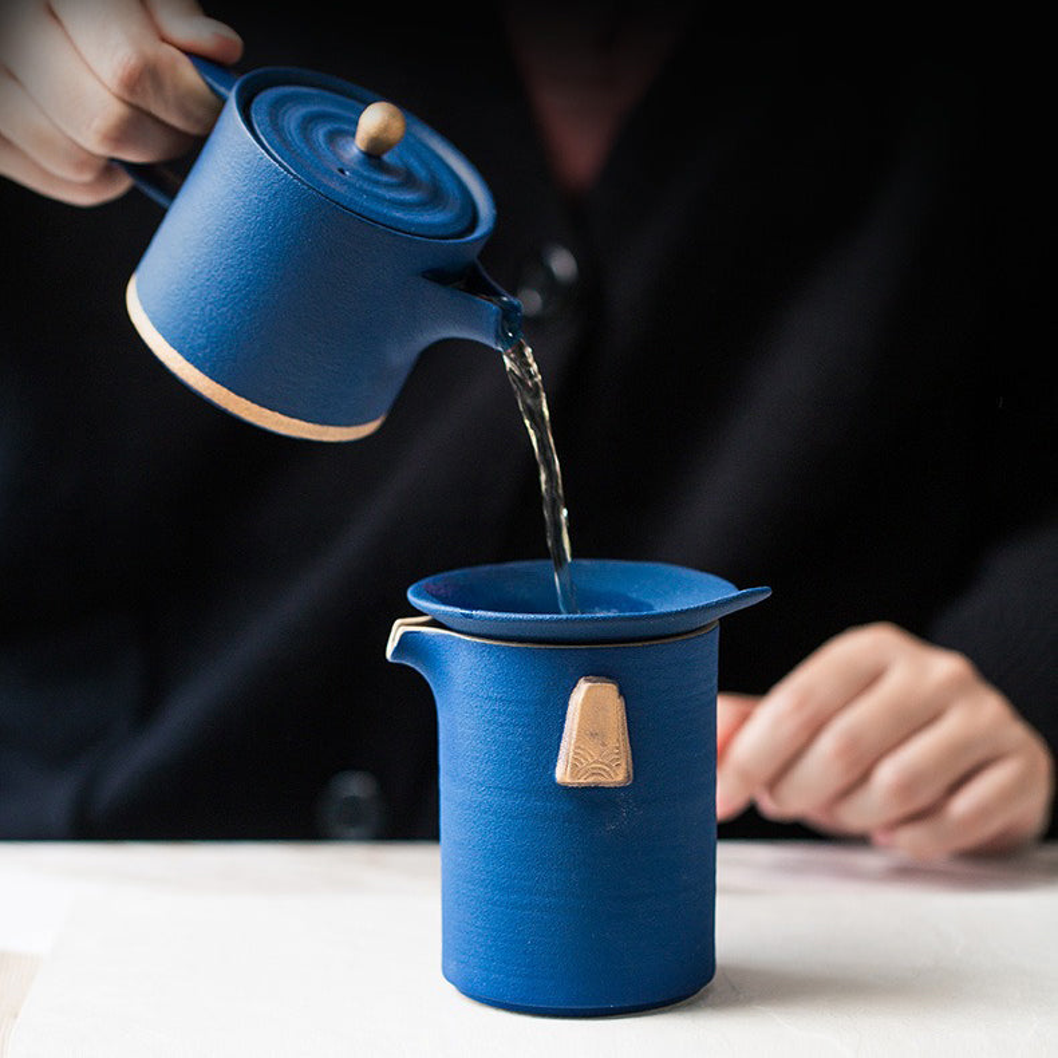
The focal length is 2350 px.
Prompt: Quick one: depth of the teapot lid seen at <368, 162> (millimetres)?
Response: 594 millimetres

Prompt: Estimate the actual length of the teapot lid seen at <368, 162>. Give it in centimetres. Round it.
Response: 6 centimetres

